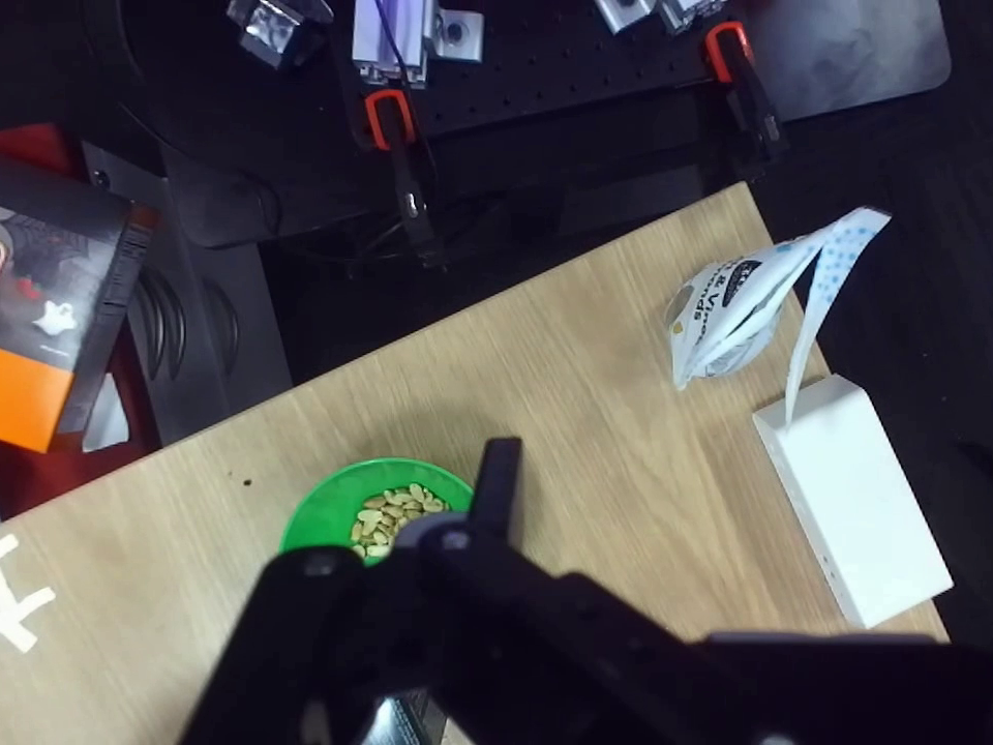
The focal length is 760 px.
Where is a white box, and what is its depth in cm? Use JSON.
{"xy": [835, 458], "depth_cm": 57.4}
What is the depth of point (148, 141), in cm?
94.1
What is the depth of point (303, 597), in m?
0.099
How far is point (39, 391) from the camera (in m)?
0.713
